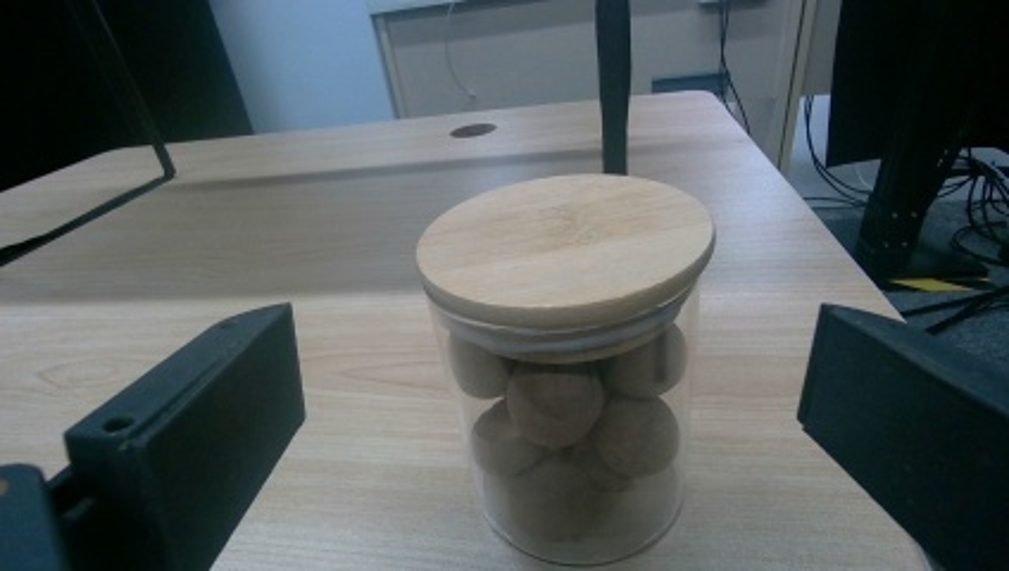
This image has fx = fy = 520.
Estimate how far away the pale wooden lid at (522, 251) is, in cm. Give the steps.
True span ≈ 7.2 cm
Opposite edges: (417, 251), (710, 251)
Span in pixels = 710 − 417 = 293 px
Distance from the camera = focal length × true span / span in pixels = 520 × 7.2 / 293 = 12.8 cm
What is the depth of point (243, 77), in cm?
164.8
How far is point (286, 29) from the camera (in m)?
1.557
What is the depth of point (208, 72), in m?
1.492
